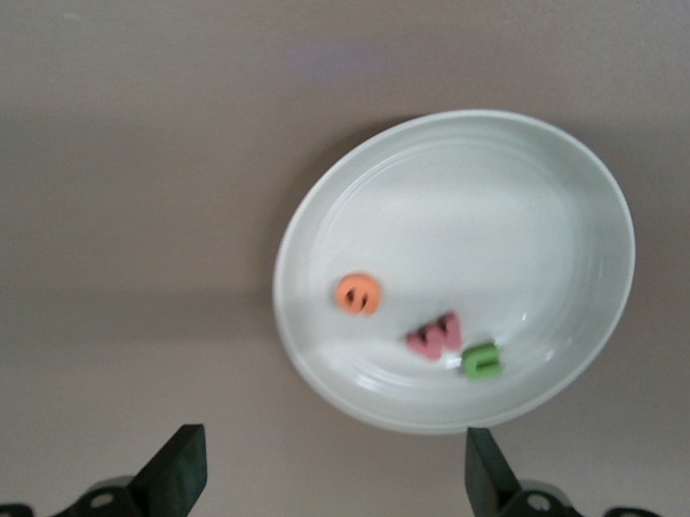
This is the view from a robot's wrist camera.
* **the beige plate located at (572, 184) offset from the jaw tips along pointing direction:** 7.6 centimetres.
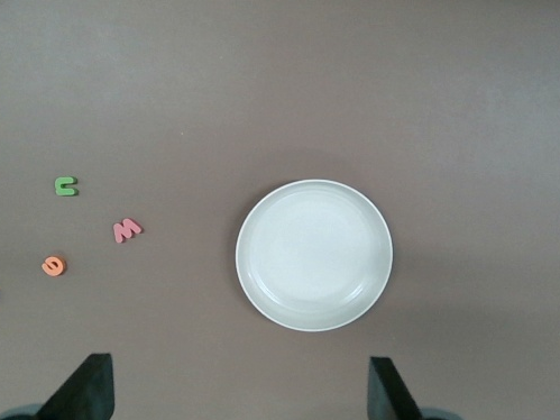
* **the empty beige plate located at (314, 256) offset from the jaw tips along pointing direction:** 40.0 centimetres.
